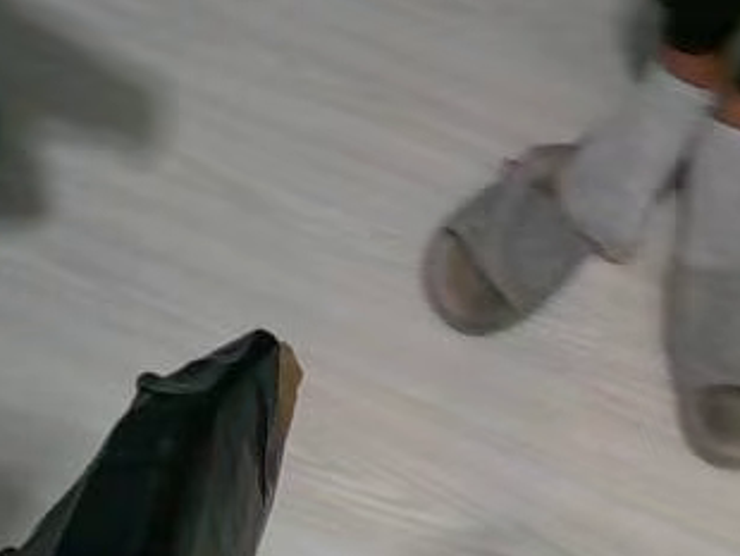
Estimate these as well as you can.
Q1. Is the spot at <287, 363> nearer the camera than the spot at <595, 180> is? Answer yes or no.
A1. Yes.

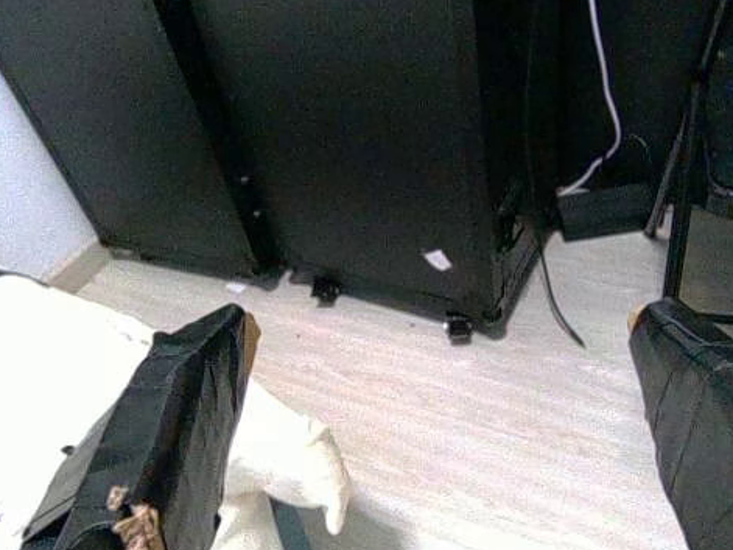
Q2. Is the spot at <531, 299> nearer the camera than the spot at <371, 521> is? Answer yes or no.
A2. No.

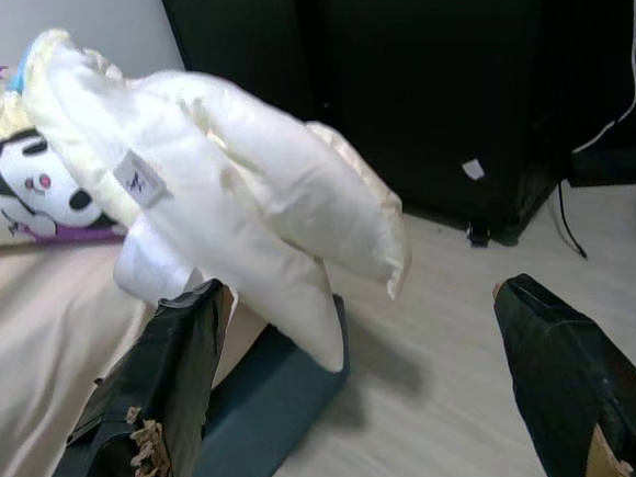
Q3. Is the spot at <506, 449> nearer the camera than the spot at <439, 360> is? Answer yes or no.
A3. Yes.

